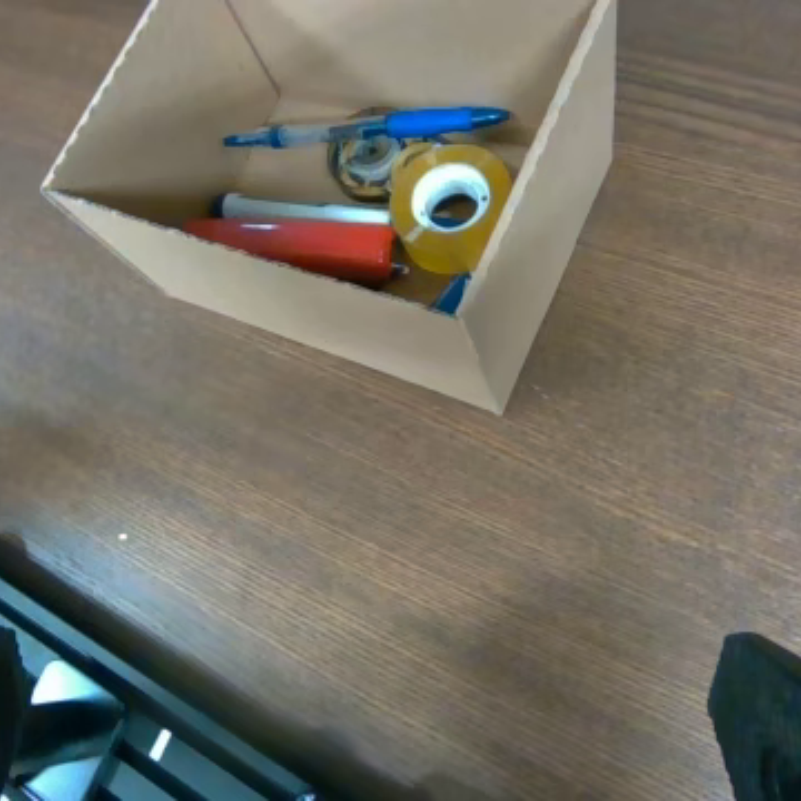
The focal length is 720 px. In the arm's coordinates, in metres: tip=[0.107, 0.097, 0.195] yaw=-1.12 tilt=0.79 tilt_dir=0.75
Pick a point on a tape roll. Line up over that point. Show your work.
Tape roll: at (450, 176)
Spot straight below the gripper: (519, 646)
Error right in the picture ~ -0.017 m
Error up in the picture ~ 0.198 m
Picture right, in the arm's axes = (cos(yaw), sin(yaw)) = (cos(-1.12), sin(-1.12)) = (0.436, -0.900)
Picture up, in the arm's axes = (-sin(yaw), cos(yaw)) = (0.900, 0.436)
Move = error right * picture right + error up * picture up = -0.017 * (0.436, -0.900) + 0.198 * (0.900, 0.436) = (0.171, 0.102) m
New position = tip + move = (0.107, 0.097) + (0.171, 0.102) = (0.278, 0.199) m
Distance to move = sqrt(0.171**2 + 0.102**2) = 0.199 m
Lined up already (within 0.02 m)? 0.199 >= 0.02, so no
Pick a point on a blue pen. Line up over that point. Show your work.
Blue pen: at (414, 123)
Spot straight below the gripper: (519, 646)
Error right in the picture ~ -0.034 m
Error up in the picture ~ 0.233 m
Picture right, in the arm's axes = (cos(yaw), sin(yaw)) = (cos(-1.12), sin(-1.12)) = (0.436, -0.900)
Picture up, in the arm's axes = (-sin(yaw), cos(yaw)) = (0.900, 0.436)
Move = error right * picture right + error up * picture up = -0.034 * (0.436, -0.900) + 0.233 * (0.900, 0.436) = (0.195, 0.132) m
New position = tip + move = (0.107, 0.097) + (0.195, 0.132) = (0.302, 0.229) m
Distance to move = sqrt(0.195**2 + 0.132**2) = 0.235 m
Lined up already (within 0.02 m)? 0.235 >= 0.02, so no
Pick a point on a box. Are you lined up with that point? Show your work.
Box: at (232, 65)
Spot straight below the gripper: (519, 646)
Error right in the picture ~ -0.122 m
Error up in the picture ~ 0.273 m
Picture right, in the arm's axes = (cos(yaw), sin(yaw)) = (cos(-1.12), sin(-1.12)) = (0.436, -0.900)
Picture up, in the arm's axes = (-sin(yaw), cos(yaw)) = (0.900, 0.436)
Move = error right * picture right + error up * picture up = -0.122 * (0.436, -0.900) + 0.273 * (0.900, 0.436) = (0.193, 0.229) m
New position = tip + move = (0.107, 0.097) + (0.193, 0.229) = (0.300, 0.326) m
Distance to move = sqrt(0.193**2 + 0.229**2) = 0.299 m
Lined up (within 0.02 m)? 0.299 >= 0.02, so no
